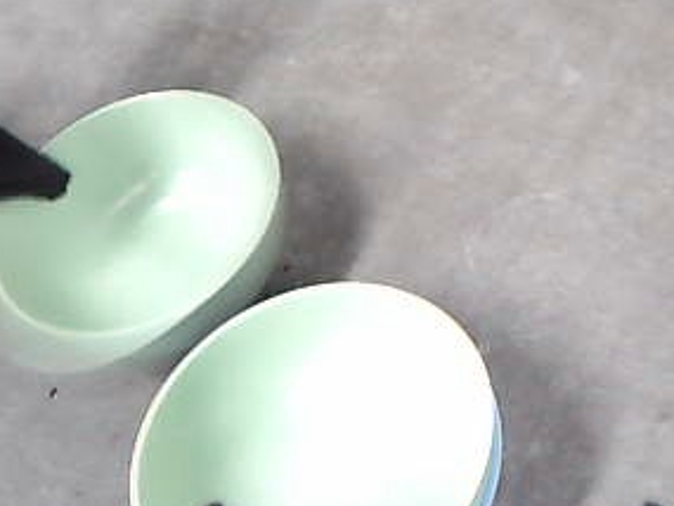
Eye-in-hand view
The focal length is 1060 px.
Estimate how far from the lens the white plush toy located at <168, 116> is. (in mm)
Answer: Not found.
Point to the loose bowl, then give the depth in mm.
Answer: <133, 261>, 539 mm
